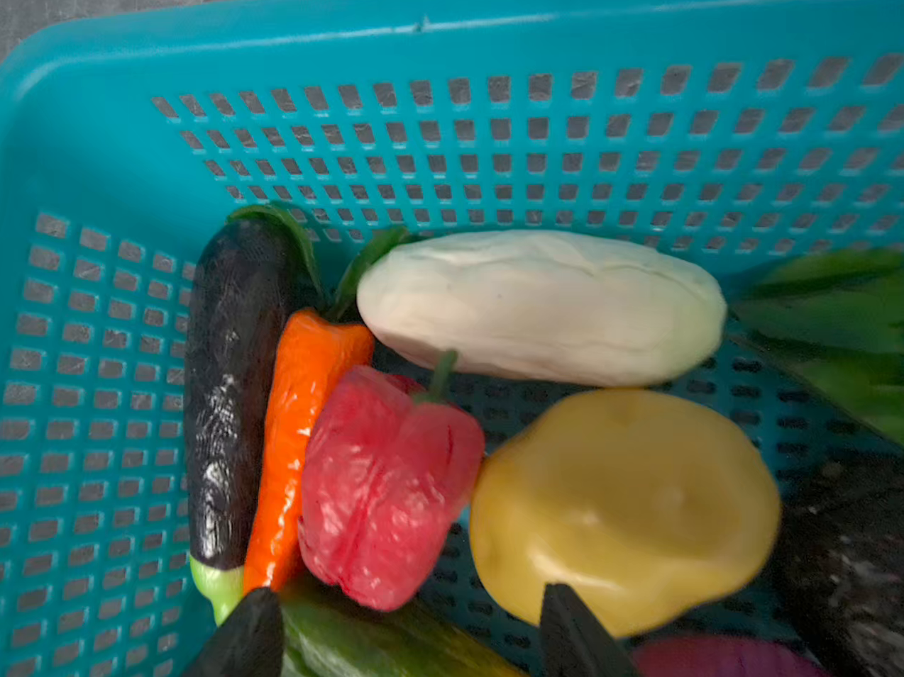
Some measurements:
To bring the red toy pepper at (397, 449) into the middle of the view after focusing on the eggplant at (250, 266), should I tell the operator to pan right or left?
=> Right
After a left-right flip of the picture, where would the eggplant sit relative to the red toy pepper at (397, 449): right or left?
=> Right
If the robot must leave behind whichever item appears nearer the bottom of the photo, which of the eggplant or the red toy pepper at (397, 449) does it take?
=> The eggplant
